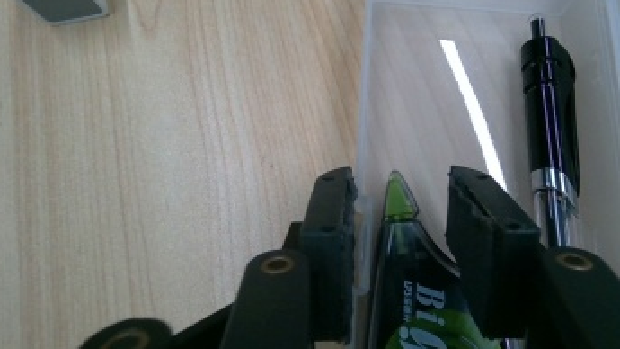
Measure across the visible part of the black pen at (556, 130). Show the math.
Actual span ~ 1.4 cm
Endpoints: (528, 132), (575, 129)
Apparent span = sqrt((575 - 528)**2 + (132 - 129)**2) = 47 px
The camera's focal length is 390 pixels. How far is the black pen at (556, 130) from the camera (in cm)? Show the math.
Depth = focal length * actual span / apparent span = 390 * 1.4 / 47 = 11.6 cm
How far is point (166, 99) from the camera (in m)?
0.121
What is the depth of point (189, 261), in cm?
10.8
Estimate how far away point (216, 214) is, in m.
0.112
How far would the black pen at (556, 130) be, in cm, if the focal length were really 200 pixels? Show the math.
Depth = focal length * actual span / apparent span = 200 * 1.4 / 47 = 6.0 cm
